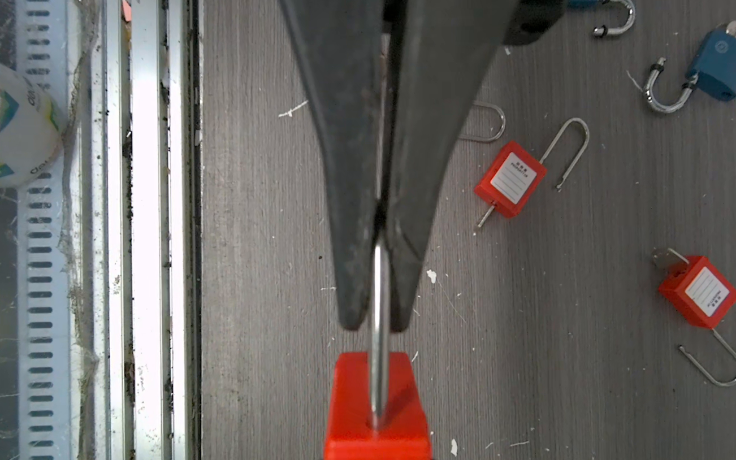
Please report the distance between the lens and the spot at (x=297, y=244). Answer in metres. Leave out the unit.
0.319

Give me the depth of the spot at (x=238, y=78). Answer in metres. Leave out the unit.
0.329

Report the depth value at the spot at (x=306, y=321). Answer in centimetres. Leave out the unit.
31.3

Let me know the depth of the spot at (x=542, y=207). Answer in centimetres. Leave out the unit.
32.8

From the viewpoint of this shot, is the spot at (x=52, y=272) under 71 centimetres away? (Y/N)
Y

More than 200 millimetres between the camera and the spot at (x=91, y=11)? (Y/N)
Y

